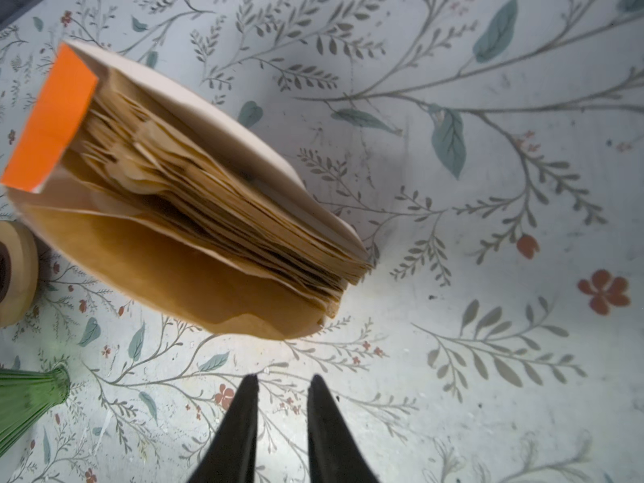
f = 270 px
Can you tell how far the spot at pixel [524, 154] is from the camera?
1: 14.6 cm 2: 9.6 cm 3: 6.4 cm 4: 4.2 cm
1
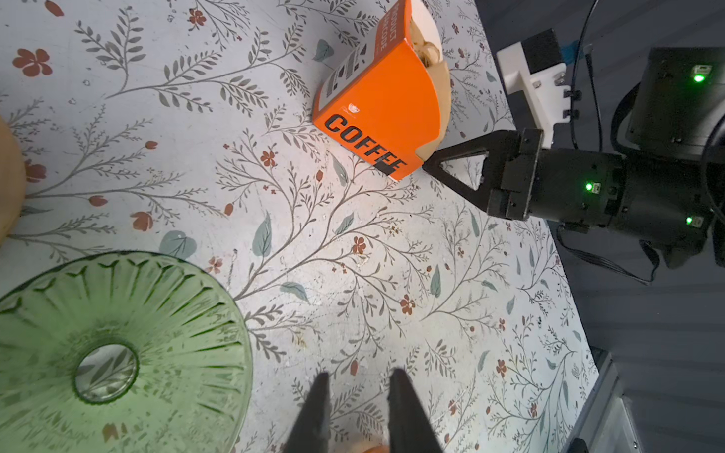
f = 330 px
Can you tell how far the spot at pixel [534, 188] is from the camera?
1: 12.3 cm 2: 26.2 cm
2
